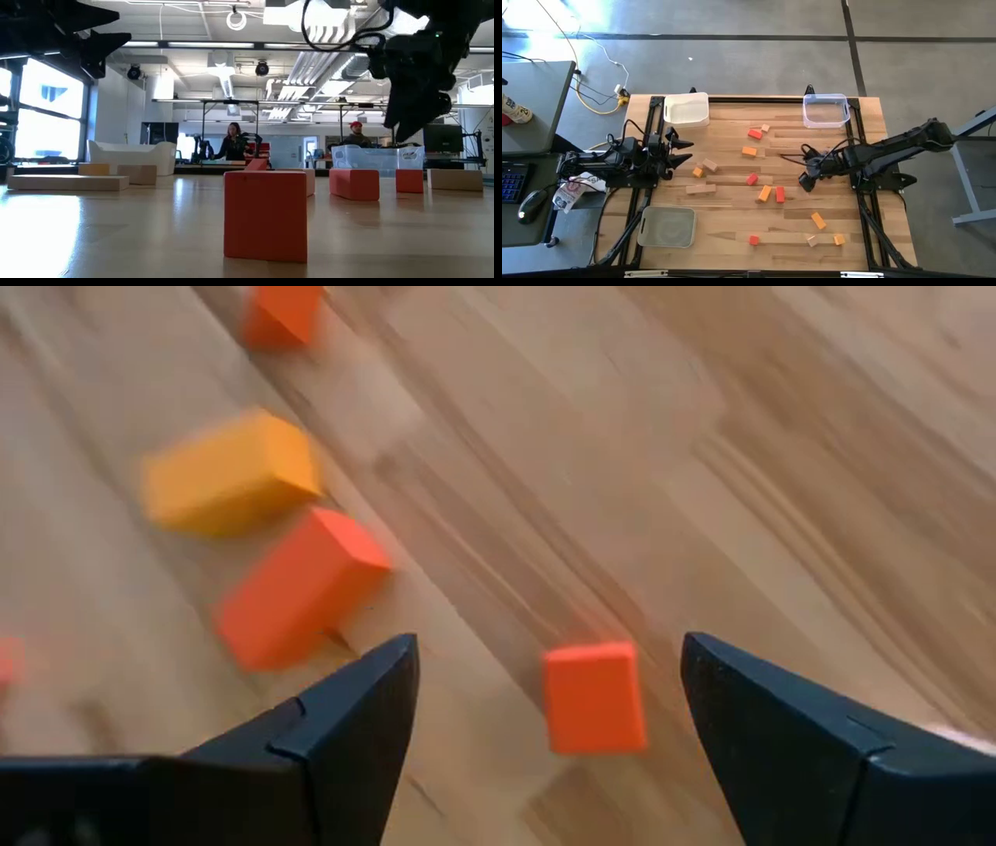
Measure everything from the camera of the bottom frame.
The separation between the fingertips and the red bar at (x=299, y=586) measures 111 mm.
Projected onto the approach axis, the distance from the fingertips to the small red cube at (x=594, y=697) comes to 44 mm.
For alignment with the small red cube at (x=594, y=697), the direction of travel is right.
